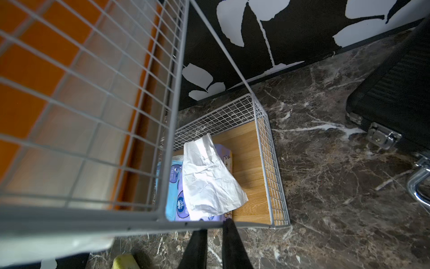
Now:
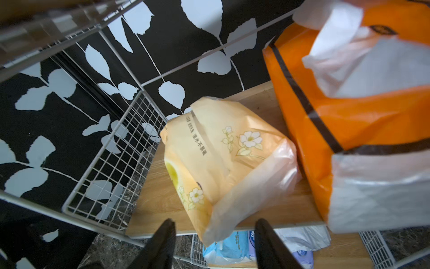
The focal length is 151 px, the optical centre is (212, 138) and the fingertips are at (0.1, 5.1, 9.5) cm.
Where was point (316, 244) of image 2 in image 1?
[224, 208]
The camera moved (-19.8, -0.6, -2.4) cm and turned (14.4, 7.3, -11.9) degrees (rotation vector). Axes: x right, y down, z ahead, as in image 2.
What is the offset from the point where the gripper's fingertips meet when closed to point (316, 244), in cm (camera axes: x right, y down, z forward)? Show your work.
Same point in image 1: (224, 208)
Lens distortion: small
Corrected for the turn = (224, 208) rotated by (-14.4, -7.3, 11.9) degrees = (183, 261)
Parallax in x = 183 − 316 = -133 px
Pixels from centre = 183 − 212 = -29 px
Depth = (focal length × move right − pixels from centre × move ahead) ÷ parallax = (151 × (-19.8) − (-29) × (-2.4)) ÷ (-133) = (-2989.8 − 69.6) ÷ (-133) = -3059.4 ÷ (-133) = 23.0 cm
Right of the camera ≈ 15.9 cm
Down from the camera ≈ 15.1 cm
Offset = (right, down, depth) − fingertips = (15.9, 15.1, 23.0) − (0.1, 5.1, 9.5) = (15.8, 10.0, 13.5) cm
If I closed now, would that point be between the fingertips? no
